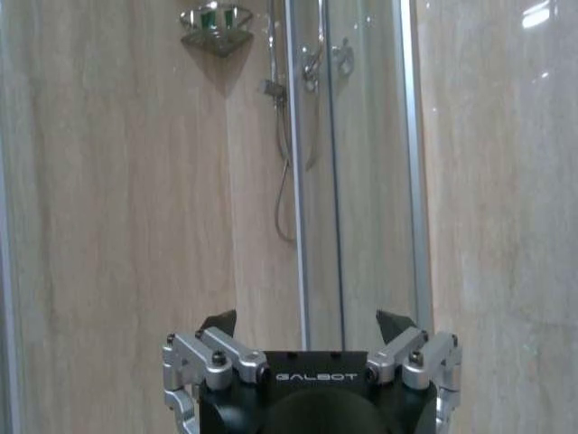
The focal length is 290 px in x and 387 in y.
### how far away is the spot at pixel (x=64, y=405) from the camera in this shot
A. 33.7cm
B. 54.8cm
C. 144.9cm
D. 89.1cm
D

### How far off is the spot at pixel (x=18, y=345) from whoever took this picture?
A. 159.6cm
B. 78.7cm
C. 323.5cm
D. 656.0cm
B

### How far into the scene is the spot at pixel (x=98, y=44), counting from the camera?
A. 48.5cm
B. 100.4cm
B

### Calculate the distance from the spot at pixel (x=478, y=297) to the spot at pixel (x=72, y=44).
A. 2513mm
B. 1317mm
B

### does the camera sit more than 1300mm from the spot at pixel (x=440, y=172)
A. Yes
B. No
B

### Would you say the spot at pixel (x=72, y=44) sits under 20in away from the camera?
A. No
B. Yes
A

